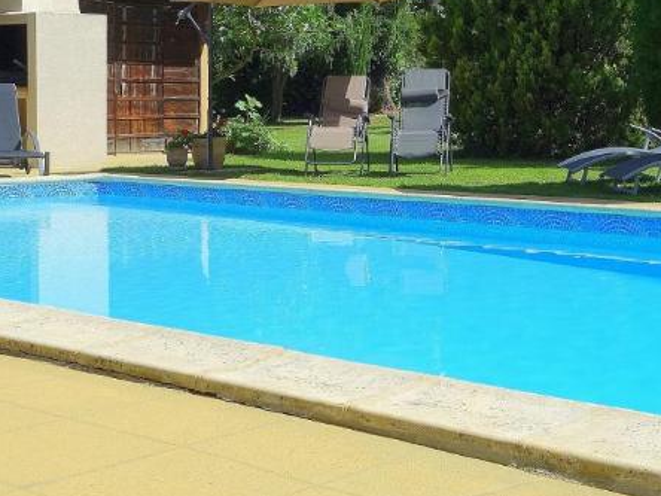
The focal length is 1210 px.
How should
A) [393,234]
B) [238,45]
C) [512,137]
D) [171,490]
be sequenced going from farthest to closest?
[238,45]
[512,137]
[393,234]
[171,490]

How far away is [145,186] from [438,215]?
3412 millimetres

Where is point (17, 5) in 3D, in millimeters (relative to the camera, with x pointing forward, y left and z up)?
(13650, 3638, 2811)

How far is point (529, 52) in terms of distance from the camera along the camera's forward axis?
1362 cm

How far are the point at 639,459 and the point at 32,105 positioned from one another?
456 inches

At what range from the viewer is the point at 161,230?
10.1 meters

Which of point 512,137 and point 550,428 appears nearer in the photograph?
point 550,428

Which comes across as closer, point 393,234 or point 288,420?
point 288,420

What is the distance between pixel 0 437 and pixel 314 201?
24.8 ft

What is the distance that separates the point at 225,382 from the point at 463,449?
0.84m

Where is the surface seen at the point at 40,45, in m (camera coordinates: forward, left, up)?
(13.34, 3.27, 2.28)

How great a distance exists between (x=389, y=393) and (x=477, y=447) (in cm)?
45

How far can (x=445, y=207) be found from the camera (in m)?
9.95

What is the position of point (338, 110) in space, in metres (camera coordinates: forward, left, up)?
(14.80, -0.10, 1.69)

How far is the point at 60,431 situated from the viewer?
3.33 m

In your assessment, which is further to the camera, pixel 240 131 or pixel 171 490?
pixel 240 131

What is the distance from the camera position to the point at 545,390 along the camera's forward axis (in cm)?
511

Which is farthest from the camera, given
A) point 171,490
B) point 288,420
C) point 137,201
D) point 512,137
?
point 512,137

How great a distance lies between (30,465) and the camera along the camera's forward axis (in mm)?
3022

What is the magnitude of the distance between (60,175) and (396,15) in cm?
1392

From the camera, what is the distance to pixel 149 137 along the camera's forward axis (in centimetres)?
1616

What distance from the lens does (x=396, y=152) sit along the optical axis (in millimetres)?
12132

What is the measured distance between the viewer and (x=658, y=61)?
1244cm
